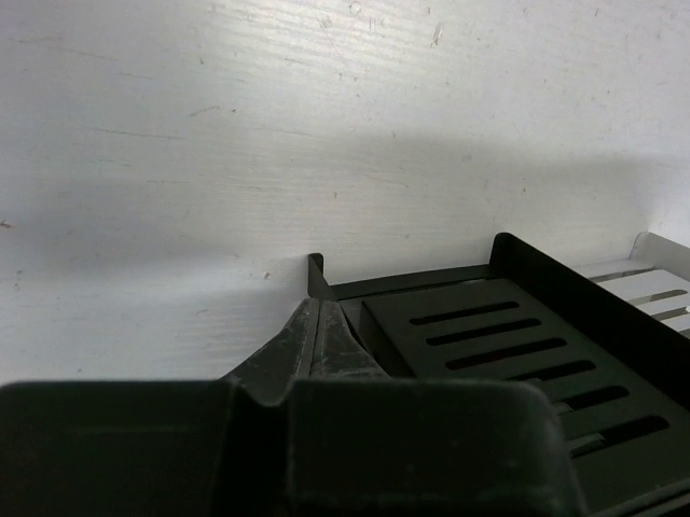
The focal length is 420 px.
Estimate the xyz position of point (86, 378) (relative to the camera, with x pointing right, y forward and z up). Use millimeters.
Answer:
(-108, 181, -50)

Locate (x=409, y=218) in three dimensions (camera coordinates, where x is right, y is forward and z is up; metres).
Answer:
(0.034, 0.198, 0.021)

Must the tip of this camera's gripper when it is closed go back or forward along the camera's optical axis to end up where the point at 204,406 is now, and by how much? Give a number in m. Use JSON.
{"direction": "back", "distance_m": 0.115}

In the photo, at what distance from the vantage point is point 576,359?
173 millimetres

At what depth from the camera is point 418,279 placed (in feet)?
0.688

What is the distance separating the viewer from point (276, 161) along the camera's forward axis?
0.166m

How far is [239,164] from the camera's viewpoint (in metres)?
0.161

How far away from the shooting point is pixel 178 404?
0.107 feet

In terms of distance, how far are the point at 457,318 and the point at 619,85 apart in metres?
0.139

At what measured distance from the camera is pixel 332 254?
0.193m

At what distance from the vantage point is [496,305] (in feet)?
0.659

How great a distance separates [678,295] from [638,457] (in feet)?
0.486

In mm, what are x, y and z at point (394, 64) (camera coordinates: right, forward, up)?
(22, 163, 77)

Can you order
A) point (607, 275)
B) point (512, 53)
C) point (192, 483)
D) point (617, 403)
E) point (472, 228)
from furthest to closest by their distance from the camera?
point (607, 275) → point (472, 228) → point (512, 53) → point (617, 403) → point (192, 483)

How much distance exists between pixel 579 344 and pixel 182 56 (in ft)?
0.631

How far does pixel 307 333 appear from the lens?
0.110 metres

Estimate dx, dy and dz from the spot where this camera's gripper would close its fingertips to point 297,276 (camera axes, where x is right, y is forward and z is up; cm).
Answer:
(-1.3, 4.2, 1.1)

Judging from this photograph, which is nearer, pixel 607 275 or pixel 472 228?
pixel 472 228

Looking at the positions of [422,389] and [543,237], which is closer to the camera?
[422,389]

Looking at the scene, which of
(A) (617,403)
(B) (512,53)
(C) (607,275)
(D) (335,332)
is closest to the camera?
(D) (335,332)

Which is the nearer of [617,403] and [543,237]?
[617,403]

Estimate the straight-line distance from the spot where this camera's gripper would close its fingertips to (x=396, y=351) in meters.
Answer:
0.039

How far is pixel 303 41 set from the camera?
0.490 ft

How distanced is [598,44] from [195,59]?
0.575 ft

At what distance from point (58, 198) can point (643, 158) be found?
28.1 cm

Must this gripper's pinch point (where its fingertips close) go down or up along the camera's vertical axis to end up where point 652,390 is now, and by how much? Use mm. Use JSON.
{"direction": "down", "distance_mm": 33}

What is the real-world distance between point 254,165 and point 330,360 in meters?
0.098
